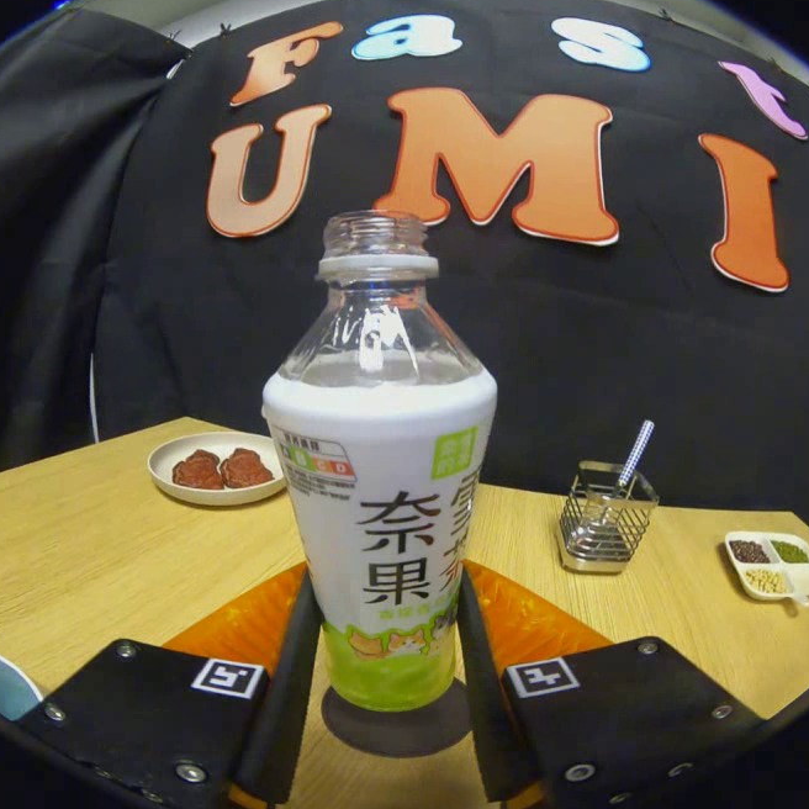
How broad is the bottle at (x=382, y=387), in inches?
1.8 in wide.
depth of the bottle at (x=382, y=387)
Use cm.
The bottle at (x=382, y=387) sits about 7.8 cm away.
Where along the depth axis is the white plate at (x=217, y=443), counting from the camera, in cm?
I'd say 53.2 cm.
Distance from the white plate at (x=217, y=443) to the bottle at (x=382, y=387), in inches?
The distance is about 20.4 in.
